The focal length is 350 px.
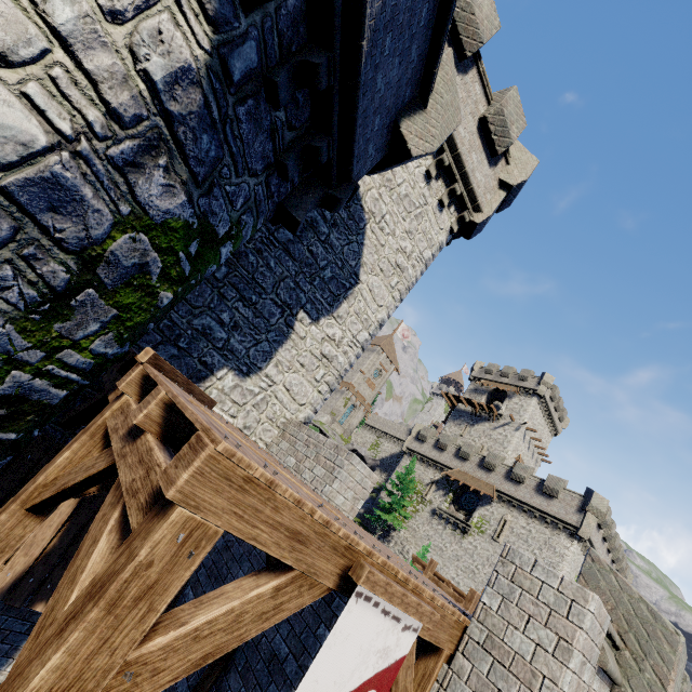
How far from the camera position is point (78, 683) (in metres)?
1.71

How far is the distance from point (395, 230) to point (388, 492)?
3306cm

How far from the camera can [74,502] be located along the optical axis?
223 inches

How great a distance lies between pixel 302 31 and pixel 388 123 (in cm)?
243

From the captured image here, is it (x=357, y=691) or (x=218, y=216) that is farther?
(x=218, y=216)

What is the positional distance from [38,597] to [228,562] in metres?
2.77

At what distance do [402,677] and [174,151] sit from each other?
580cm

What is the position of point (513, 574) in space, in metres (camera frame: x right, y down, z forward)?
(1.97, 2.70, 4.08)

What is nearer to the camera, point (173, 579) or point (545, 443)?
point (173, 579)

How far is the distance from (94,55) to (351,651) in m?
4.96

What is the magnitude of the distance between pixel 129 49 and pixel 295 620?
6948 millimetres

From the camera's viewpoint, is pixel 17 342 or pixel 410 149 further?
pixel 410 149

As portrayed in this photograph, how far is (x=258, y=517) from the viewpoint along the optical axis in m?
2.20

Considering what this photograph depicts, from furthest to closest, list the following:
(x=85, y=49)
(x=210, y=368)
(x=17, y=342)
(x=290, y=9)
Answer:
(x=210, y=368) → (x=290, y=9) → (x=17, y=342) → (x=85, y=49)

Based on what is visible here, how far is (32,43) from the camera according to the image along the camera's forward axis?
2.41 m

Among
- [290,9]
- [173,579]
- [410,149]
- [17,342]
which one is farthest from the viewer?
[410,149]

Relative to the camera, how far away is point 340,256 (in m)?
9.03

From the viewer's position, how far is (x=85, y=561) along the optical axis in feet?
7.32

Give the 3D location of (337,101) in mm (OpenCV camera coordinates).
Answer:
(-110, -3321, 4691)

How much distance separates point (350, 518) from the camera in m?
6.86

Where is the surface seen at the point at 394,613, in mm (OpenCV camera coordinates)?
(399, 2218, 2867)

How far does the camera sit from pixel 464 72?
34.6 ft

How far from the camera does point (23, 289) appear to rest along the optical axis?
3.09m
